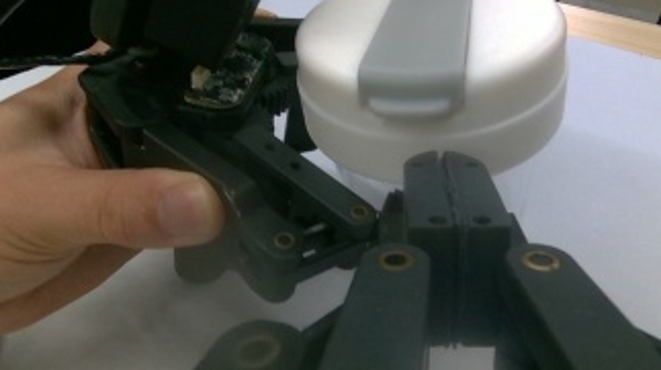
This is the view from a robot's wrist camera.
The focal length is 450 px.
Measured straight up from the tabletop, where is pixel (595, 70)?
0.0 inches
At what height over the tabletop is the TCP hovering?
3.4 inches
